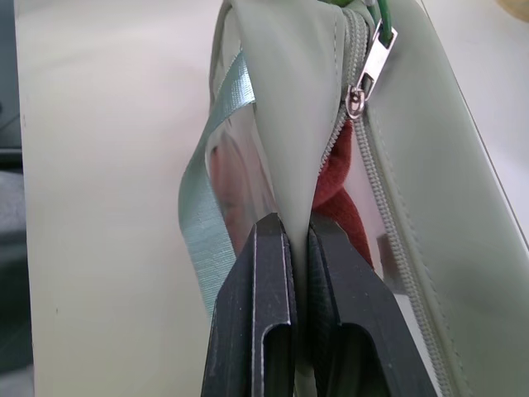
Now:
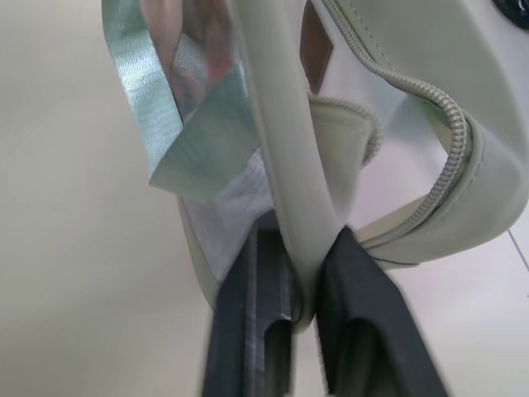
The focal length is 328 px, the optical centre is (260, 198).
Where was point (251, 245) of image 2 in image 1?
on the gripper
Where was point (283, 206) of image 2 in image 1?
moved
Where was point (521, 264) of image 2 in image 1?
out of view
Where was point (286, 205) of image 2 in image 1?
moved
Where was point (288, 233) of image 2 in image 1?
moved
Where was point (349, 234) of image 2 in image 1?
on the gripper
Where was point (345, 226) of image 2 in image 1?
on the gripper
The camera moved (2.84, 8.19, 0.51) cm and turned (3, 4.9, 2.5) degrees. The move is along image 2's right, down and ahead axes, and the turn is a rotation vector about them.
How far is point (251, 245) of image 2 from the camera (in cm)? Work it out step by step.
Same point in image 1: it moves with the camera, so can't triangulate
Estimated depth ~ 6.8 cm
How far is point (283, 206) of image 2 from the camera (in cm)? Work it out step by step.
Same point in image 1: it moved, so can't triangulate
Estimated depth ~ 6.7 cm
